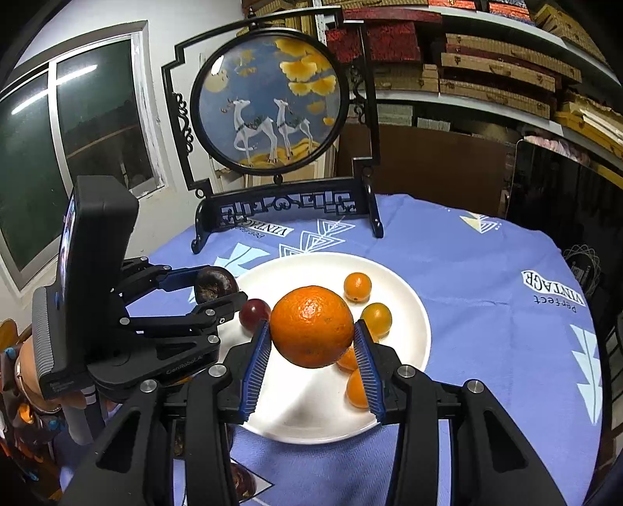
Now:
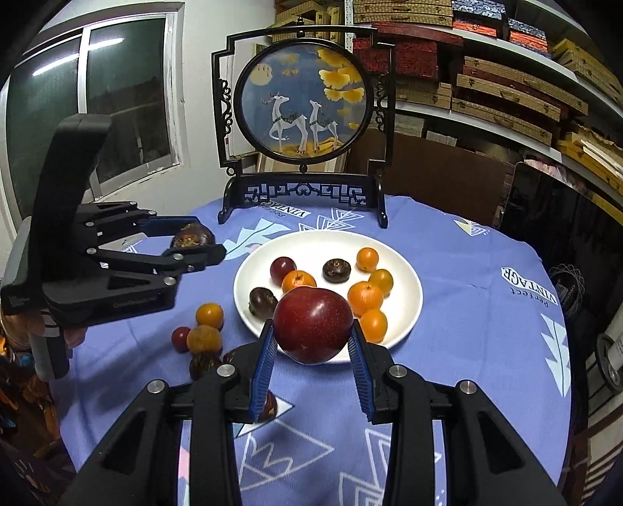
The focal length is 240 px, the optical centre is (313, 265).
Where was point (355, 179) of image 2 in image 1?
[340, 183]
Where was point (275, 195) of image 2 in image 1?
[251, 214]
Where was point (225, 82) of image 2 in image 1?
[179, 95]
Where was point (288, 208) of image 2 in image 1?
[269, 226]
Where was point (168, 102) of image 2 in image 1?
[144, 123]
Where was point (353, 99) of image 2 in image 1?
[324, 91]
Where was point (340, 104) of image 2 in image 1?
[309, 98]
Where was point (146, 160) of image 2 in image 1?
[131, 186]
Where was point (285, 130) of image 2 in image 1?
[252, 139]
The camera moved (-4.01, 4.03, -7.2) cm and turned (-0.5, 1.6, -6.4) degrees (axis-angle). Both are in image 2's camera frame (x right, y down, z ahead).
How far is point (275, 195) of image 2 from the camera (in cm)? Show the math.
Match in image 1: (251, 214)
Lens distortion: small
Corrected for the turn = (251, 214) rotated by (0.5, -1.6, 6.4) degrees = (250, 204)
Disparity in x = 250 - 275 = -25 px
Pixels from centre = 250 - 313 = -63 px
Depth = (focal length * move right - pixels from centre * move ahead) / disparity = (240 * (-4.01) - (-63) * (-7.2)) / (-25) = (-962.4 - 453.6) / (-25) = -1416 / (-25) = 56.6 cm
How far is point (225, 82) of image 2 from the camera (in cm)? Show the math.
Match in image 1: (179, 95)
Lens distortion: too large to triangulate
Estimated depth ~ 39.8 cm
